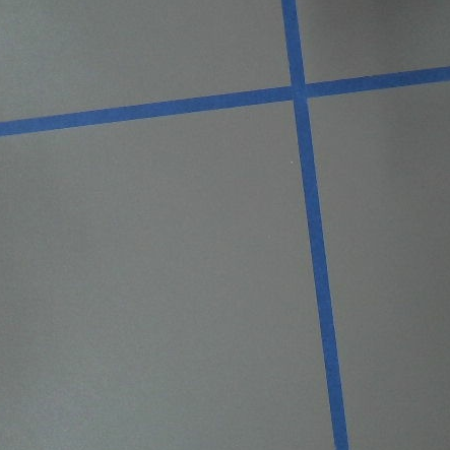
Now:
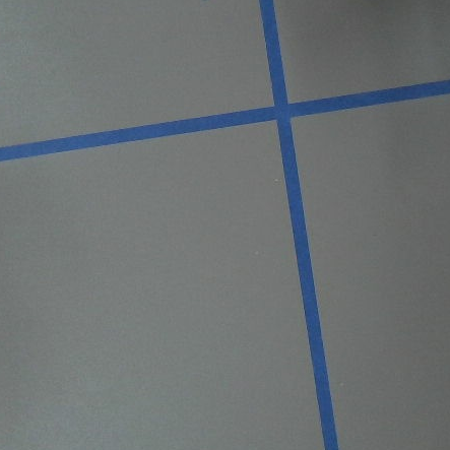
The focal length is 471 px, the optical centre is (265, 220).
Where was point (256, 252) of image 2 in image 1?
[269, 236]
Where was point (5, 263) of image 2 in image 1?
[9, 241]
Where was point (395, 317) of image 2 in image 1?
[410, 306]
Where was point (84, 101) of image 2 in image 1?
[95, 75]
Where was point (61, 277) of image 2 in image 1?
[67, 257]
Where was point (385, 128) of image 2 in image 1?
[405, 112]
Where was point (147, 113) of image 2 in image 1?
[160, 89]
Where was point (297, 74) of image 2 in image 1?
[315, 54]
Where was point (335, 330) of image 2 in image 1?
[348, 318]
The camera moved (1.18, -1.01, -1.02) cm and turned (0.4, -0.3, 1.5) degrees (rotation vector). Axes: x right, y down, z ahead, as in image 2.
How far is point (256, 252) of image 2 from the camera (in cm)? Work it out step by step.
In image 1: (269, 236)
Lens distortion: small
Corrected for the turn = (269, 236) rotated by (-0.4, 0.3, -1.5) degrees = (272, 239)
Disparity in x = 272 − 256 = 16 px
Pixels from centre = 272 − 265 = 7 px
Depth = (focal length × move right − pixels from centre × move ahead) ÷ disparity = (471 × 1.18 − 7 × (-1.02)) ÷ 16 = (555.78 − (-7.14)) ÷ 16 = 562.92 ÷ 16 = 35.2 cm
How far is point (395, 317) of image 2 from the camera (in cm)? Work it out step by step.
In image 1: (410, 306)
Lens distortion: small
Corrected for the turn = (410, 306) rotated by (-0.4, 0.3, -1.5) degrees = (415, 306)
Disparity in x = 415 − 395 = 20 px
Pixels from centre = 415 − 265 = 150 px
Depth = (focal length × move right − pixels from centre × move ahead) ÷ disparity = (471 × 1.18 − 150 × (-1.02)) ÷ 20 = (555.78 − (-153)) ÷ 20 = 708.78 ÷ 20 = 35.4 cm
